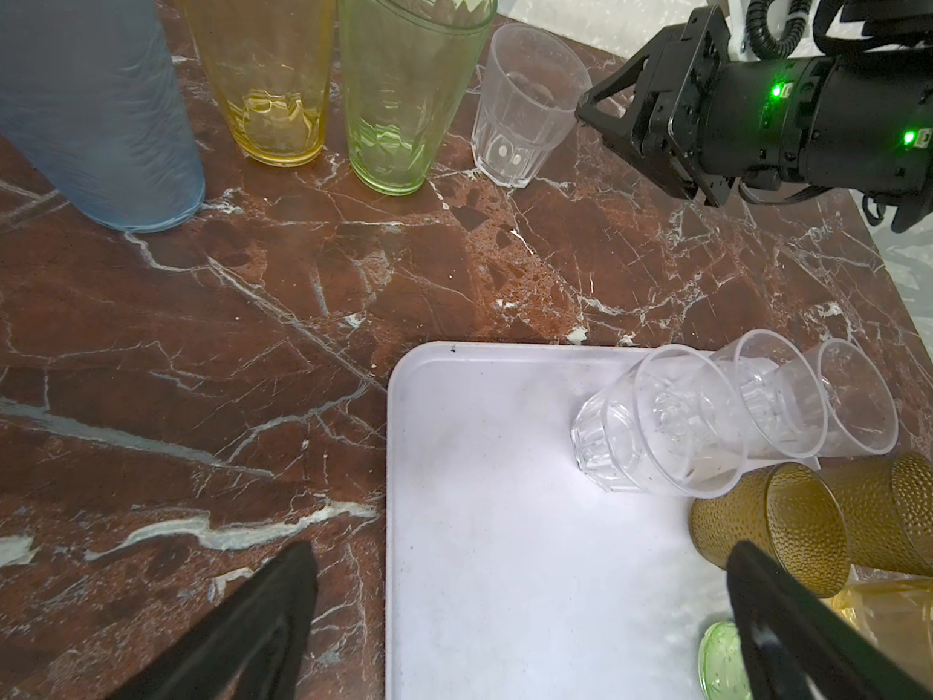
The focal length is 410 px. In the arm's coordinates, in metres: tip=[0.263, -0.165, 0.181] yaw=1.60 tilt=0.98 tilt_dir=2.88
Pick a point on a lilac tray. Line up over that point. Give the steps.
Lilac tray: pixel (513, 508)
Going straight down, the gripper lands at: (406, 558)
Gap right in the picture ≈ 0.065 m
Gap up in the picture ≈ 0.026 m
Picture right, in the arm's axes = (cos(yaw), sin(yaw)) = (cos(1.60), sin(1.60)) = (-0.029, 1.000)
Picture up, in the arm's axes = (-sin(yaw), cos(yaw)) = (-1.000, -0.029)
Move = gap right × picture right + gap up × picture up = 0.065 × (-0.029, 1.000) + 0.026 × (-1.000, -0.029) = (-0.028, 0.064) m
Target = tip + move = (0.263, -0.165) + (-0.028, 0.064) = (0.235, -0.101) m
Distance to move = √((-0.028)² + 0.064²) = 0.070 m
Lined up before the move (within 0.02 m)? 0.070 ≥ 0.02, so no
